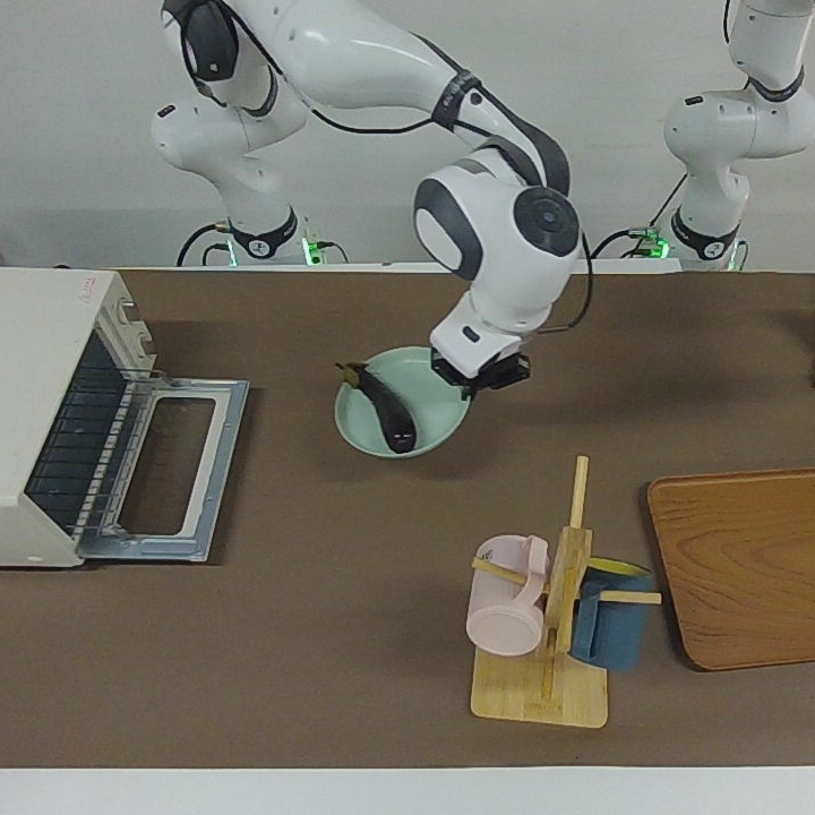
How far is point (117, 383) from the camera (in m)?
1.04
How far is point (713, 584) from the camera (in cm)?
90.6
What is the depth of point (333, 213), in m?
1.89
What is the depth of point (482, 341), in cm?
72.6
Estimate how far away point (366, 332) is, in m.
1.16
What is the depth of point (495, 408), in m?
1.07
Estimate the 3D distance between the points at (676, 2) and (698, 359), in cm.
85.2
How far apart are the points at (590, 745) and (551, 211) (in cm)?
59.0
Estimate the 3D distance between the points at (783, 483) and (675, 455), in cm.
15.5
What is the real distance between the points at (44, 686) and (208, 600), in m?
0.20
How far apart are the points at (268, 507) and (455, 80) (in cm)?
60.1
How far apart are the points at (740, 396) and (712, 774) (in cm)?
54.8
